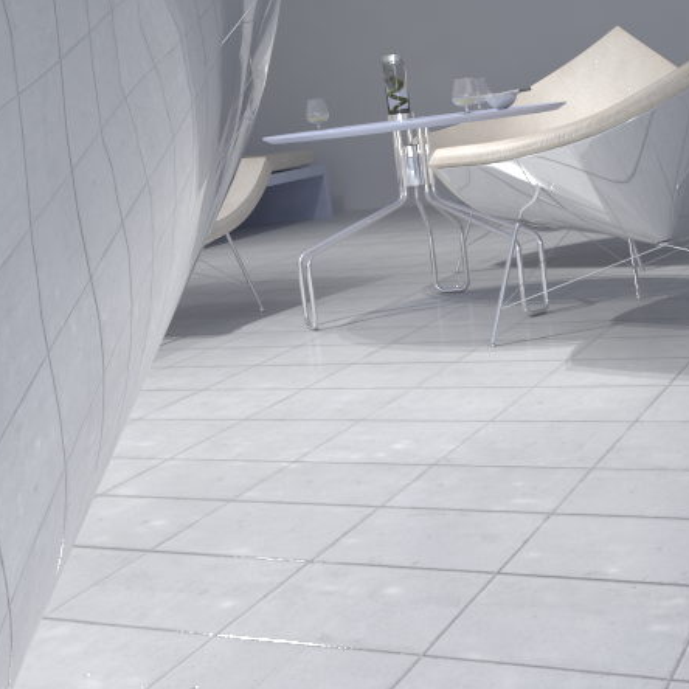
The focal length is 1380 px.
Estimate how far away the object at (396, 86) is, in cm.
383.7
